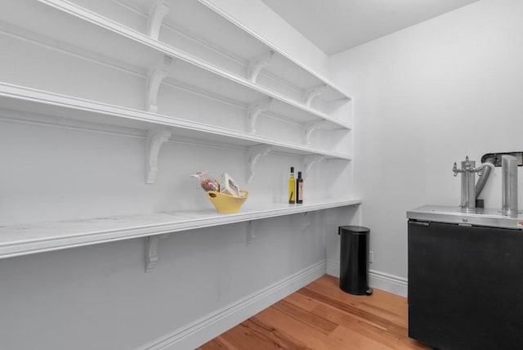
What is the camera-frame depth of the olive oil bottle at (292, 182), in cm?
198.4
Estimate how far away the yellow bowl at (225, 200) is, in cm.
135.8
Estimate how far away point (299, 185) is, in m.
2.002
